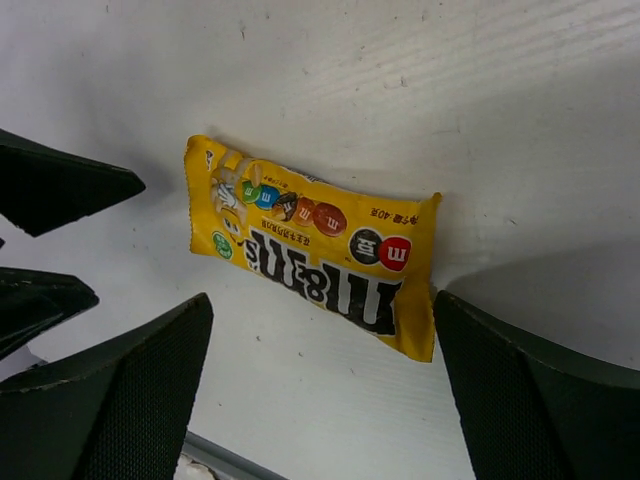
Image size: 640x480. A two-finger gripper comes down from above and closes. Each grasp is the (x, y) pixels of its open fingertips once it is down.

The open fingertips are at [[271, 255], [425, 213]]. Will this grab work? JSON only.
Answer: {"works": false, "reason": "too_narrow"}

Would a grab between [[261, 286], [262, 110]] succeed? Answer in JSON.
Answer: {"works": true}

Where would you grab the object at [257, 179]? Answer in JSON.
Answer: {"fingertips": [[319, 312], [356, 139]]}

